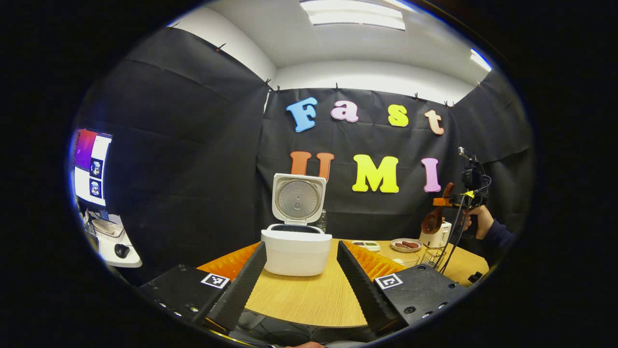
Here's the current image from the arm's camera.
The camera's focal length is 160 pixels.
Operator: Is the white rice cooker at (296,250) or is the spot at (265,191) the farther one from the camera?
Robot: the spot at (265,191)
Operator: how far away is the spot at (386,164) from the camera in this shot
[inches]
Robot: around 39.2 inches
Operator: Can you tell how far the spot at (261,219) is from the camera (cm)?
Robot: around 110.0 centimeters
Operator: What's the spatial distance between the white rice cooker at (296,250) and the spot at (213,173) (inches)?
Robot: around 29.0 inches
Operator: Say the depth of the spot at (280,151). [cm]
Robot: around 115.3 centimeters
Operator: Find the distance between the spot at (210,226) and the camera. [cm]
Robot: around 76.8 centimeters
